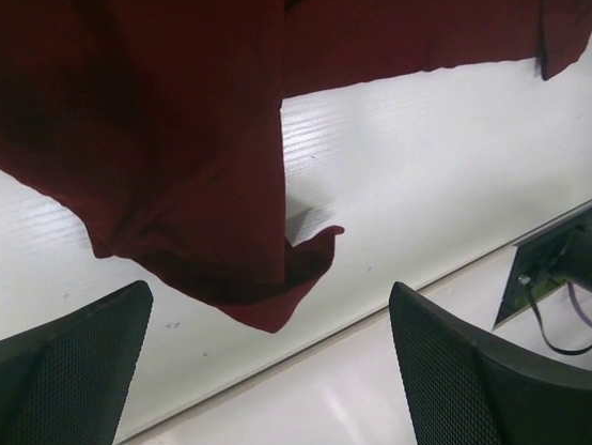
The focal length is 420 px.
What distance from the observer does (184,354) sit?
0.279m

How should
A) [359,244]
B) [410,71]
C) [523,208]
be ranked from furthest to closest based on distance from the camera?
[523,208]
[359,244]
[410,71]

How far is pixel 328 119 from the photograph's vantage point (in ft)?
0.842

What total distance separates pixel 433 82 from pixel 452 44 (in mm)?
25

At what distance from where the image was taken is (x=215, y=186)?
0.635 ft

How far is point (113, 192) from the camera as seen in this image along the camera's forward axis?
0.190 meters

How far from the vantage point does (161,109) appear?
187 millimetres

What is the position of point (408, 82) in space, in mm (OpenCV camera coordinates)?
(73, -90, 277)

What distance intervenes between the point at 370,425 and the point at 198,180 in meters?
0.383

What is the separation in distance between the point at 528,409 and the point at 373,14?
0.733ft

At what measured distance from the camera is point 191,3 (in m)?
0.180

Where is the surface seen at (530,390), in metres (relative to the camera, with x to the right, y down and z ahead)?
(0.035, 0.025, 0.062)

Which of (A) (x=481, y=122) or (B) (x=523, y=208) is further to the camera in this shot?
(B) (x=523, y=208)

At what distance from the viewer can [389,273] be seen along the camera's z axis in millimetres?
358

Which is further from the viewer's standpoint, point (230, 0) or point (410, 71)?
point (410, 71)

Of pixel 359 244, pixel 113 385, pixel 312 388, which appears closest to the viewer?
pixel 113 385

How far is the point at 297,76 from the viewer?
8.98 inches

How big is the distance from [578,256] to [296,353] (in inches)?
13.64

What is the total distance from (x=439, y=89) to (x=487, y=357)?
9.84 inches

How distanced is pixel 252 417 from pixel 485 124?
30.1 centimetres

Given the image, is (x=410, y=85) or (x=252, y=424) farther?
(x=252, y=424)

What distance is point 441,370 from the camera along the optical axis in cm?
9.7

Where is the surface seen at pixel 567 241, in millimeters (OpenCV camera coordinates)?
(309, 21, 481)
